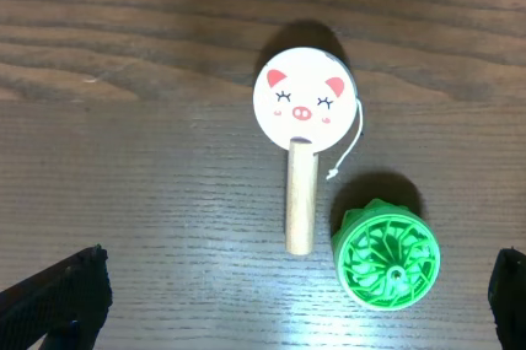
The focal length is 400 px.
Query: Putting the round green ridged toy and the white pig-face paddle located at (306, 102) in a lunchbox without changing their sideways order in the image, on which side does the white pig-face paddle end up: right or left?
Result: left
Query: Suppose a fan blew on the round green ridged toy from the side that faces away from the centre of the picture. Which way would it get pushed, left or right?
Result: left
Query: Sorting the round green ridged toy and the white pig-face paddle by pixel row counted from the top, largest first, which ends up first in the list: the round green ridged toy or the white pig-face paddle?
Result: the round green ridged toy
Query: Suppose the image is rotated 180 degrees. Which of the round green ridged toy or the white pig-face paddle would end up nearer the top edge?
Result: the round green ridged toy
